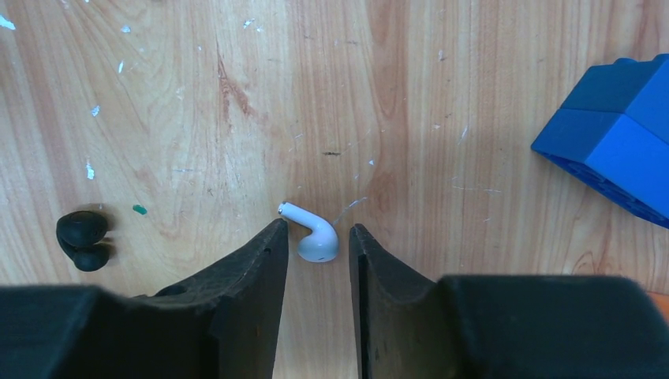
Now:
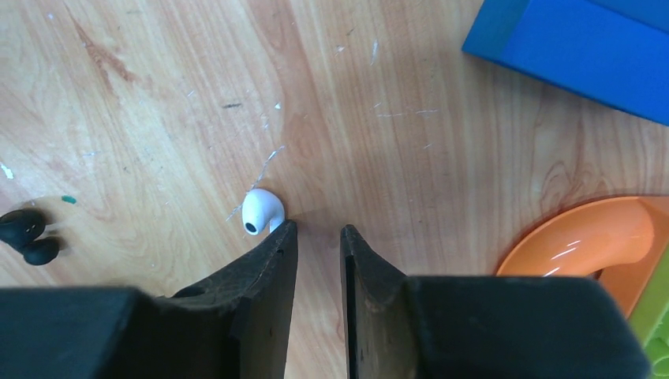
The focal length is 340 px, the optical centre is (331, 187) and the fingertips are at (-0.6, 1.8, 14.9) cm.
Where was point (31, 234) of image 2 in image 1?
[96, 237]
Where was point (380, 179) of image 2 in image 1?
[441, 242]
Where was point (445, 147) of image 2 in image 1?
[501, 223]
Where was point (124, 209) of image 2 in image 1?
[191, 229]
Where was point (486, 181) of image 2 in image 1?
[528, 258]
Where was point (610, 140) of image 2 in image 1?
[629, 241]
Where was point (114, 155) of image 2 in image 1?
[204, 176]
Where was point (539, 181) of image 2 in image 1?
[570, 265]
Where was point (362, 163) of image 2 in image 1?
[429, 225]
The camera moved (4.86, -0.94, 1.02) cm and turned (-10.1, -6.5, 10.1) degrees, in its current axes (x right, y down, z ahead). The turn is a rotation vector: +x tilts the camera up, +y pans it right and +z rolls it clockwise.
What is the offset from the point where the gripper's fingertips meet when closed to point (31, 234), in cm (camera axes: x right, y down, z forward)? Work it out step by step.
Match in image 1: (96, 237)
Lens distortion: small
Corrected for the turn = (96, 237) rotated by (10.1, 6.5, -10.1) degrees = (159, 209)
Disparity in x = 159 − 31 = 128 px
Pixels from centre = 159 − 331 = -172 px
Depth = (focal length × move right − pixels from centre × move ahead) ÷ disparity = (340 × 4.86 − (-172) × 1.02) ÷ 128 = (1652.4 − (-175.44)) ÷ 128 = 1827.84 ÷ 128 = 14.3 cm
Right of the camera ≈ -12.8 cm
Down from the camera ≈ 2.0 cm
From the fingertips = (right, down, depth) − fingertips = (-12.8, 2.0, 14.3) − (-0.6, 1.8, 14.9) = (-12.2, 0.2, -0.6) cm
Would the fingertips close on that exact spot? no
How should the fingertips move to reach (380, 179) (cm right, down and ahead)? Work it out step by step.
Match in image 1: (441, 242)
Lens distortion: small
Corrected for the turn = (441, 242) rotated by (10.1, 6.5, -10.1) degrees = (487, 159)
Disparity in x = 487 − 380 = 107 px
Pixels from centre = 487 − 331 = 156 px
Depth = (focal length × move right − pixels from centre × move ahead) ÷ disparity = (340 × 4.86 − 156 × 1.02) ÷ 107 = (1652.4 − 159.12) ÷ 107 = 1493.28 ÷ 107 = 14.0 cm
Right of the camera = (x − centre x) × depth ÷ focal length = (380 − 331) × 14.0 ÷ 340 = 2.0 cm
Down from the camera = (y − centre y) × depth ÷ focal length = (179 − 187) × 14.0 ÷ 340 = -0.3 cm
From the fingertips = (right, down, depth) − fingertips = (2.0, -0.3, 14.0) − (-0.6, 1.8, 14.9) = (2.6, -2.1, -0.9) cm
Would the fingertips close on that exact spot? no
